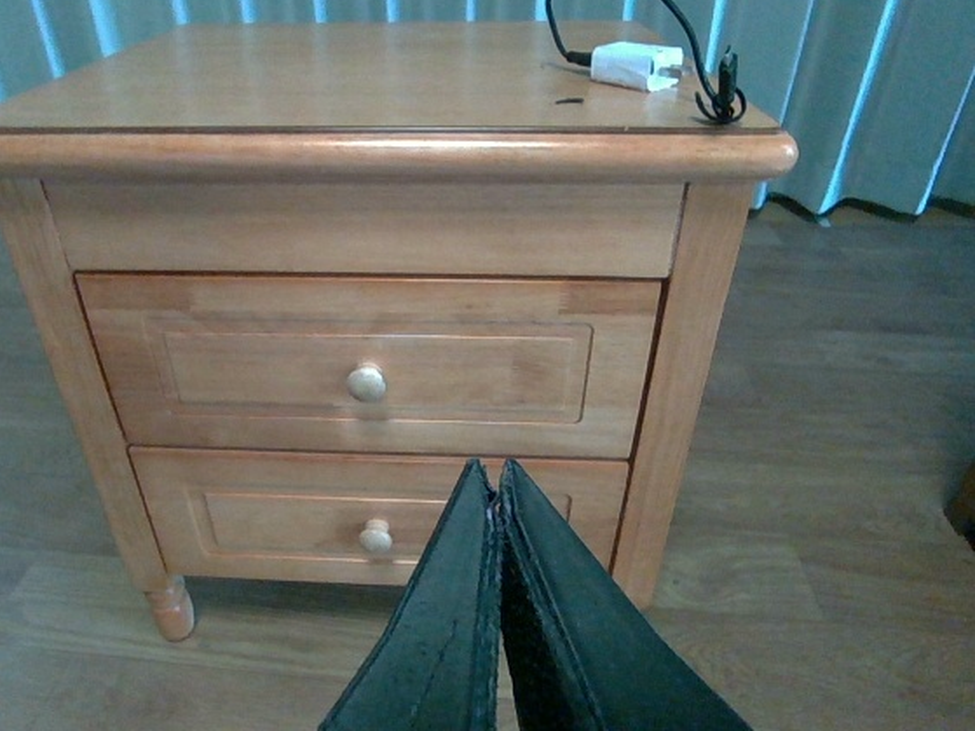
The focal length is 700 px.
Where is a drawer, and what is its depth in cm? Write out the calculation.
Pixel: (524, 368)
Edges: (102, 362), (645, 370)
Apparent span = sqrt((645 - 102)^2 + (370 - 362)^2) = 543 px
True span: about 36.6 cm
Depth = focal length * true span / apparent span = 700 * 36.6 / 543 = 47.2 cm
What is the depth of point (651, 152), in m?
0.37
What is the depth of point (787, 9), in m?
1.22
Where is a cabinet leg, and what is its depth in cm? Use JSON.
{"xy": [170, 604], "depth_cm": 62.6}
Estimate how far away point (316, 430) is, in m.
0.50
